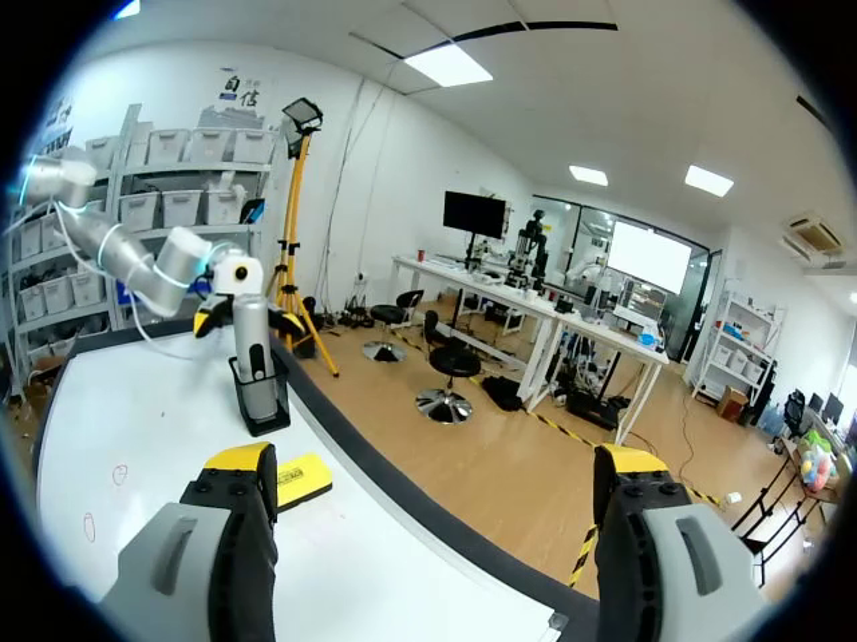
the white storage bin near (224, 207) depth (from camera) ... 51.3 inches
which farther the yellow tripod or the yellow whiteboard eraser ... The yellow tripod
